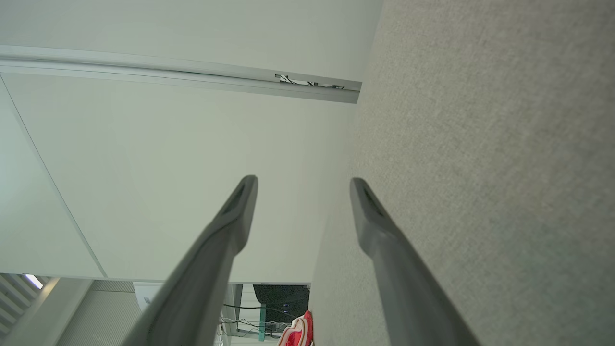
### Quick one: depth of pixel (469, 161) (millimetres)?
143 millimetres

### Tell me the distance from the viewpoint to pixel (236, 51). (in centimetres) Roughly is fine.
60 centimetres

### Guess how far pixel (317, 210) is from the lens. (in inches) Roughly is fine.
37 inches

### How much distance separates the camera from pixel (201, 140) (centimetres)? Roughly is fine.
74 centimetres

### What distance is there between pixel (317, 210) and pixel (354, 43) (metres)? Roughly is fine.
0.60 metres

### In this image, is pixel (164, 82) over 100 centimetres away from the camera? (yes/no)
no

